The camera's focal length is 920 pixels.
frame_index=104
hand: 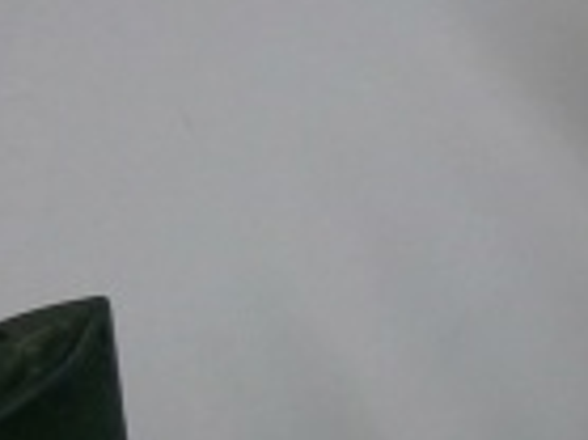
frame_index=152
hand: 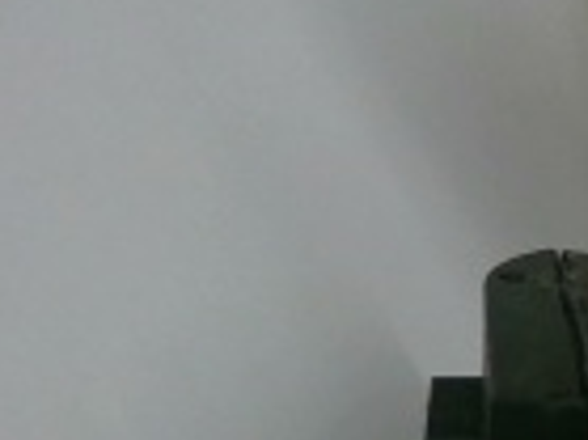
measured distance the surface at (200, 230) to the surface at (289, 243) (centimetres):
1.3
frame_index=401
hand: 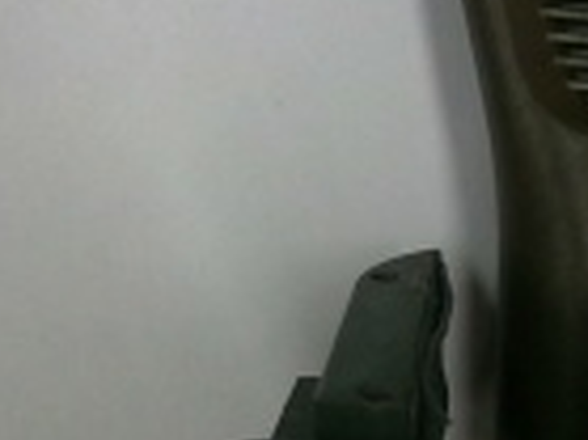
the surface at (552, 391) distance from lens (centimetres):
8.5
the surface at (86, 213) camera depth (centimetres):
11.3
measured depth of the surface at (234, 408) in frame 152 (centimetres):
12.8
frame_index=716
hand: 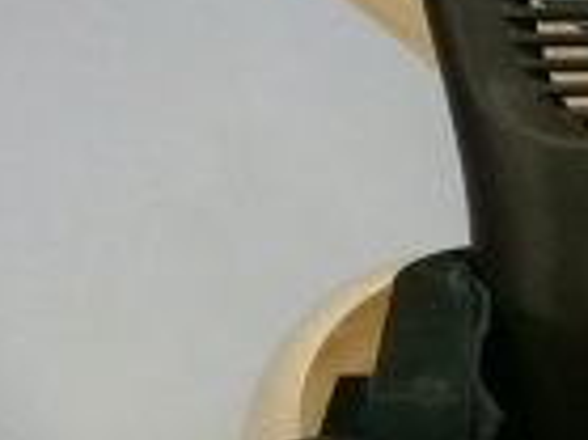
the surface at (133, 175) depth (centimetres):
38.0
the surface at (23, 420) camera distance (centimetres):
31.0
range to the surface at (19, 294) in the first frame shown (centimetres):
18.8
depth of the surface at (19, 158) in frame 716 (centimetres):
39.0
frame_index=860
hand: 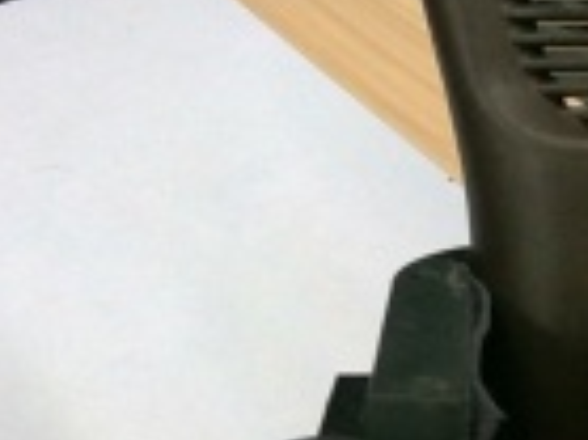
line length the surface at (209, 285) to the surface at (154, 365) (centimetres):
3.5
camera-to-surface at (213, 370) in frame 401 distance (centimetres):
11.4
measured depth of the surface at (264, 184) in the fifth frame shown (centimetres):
34.8
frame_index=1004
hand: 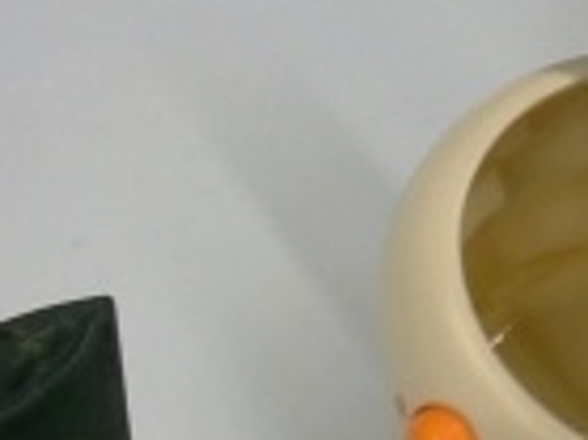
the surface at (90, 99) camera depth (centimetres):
30.6
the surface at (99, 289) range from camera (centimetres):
26.5
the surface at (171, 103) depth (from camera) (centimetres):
30.1
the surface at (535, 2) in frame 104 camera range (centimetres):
21.6
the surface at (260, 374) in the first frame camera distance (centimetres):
16.8
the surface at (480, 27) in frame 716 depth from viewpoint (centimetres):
8.1
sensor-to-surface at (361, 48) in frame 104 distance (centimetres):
21.4
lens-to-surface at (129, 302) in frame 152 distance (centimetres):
13.6
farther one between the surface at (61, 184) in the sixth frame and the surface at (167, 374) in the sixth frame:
surface at (61, 184) in the sixth frame
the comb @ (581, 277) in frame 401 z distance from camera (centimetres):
8.4
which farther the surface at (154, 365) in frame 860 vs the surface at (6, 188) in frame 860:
surface at (6, 188) in frame 860
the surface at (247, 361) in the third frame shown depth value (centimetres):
11.3
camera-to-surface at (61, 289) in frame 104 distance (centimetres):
18.7
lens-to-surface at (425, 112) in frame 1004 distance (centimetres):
28.7
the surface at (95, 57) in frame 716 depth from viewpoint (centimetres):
43.0
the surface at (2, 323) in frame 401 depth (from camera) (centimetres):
11.5
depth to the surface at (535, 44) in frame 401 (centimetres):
8.6
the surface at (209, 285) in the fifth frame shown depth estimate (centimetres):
31.5
